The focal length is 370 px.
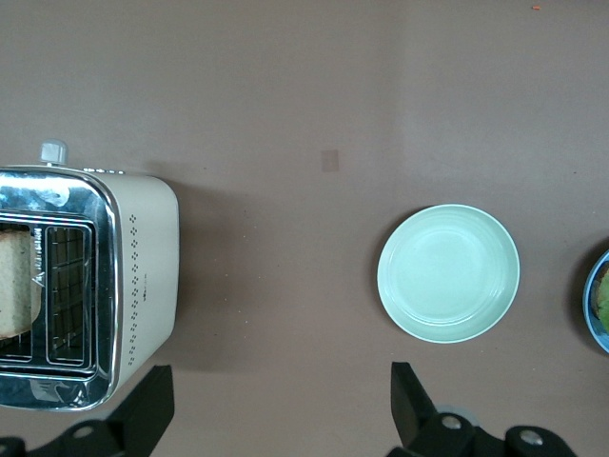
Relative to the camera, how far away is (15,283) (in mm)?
352

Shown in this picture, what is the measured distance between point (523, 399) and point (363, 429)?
0.250 meters

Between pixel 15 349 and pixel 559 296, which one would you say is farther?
pixel 559 296

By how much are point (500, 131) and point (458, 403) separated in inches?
15.99

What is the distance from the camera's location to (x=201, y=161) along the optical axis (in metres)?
0.520

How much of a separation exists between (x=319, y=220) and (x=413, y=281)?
16.1 centimetres

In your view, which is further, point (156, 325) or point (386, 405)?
point (386, 405)

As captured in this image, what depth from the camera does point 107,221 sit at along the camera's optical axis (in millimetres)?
348

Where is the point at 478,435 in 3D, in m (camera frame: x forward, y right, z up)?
(0.101, 0.047, -0.056)

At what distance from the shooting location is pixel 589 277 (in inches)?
20.32

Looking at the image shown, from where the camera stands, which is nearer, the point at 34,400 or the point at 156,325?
the point at 34,400

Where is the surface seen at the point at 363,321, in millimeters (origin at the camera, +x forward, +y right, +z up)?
(546, 82, -131)

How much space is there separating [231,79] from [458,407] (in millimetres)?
588

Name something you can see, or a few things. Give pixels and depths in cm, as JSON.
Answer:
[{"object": "mint plate", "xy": [448, 274], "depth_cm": 53.0}, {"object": "toaster", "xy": [86, 285], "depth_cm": 35.6}]

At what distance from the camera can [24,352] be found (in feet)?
1.205

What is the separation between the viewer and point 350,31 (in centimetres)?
49.6

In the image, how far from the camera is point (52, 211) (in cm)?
34.5

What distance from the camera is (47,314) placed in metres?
0.365
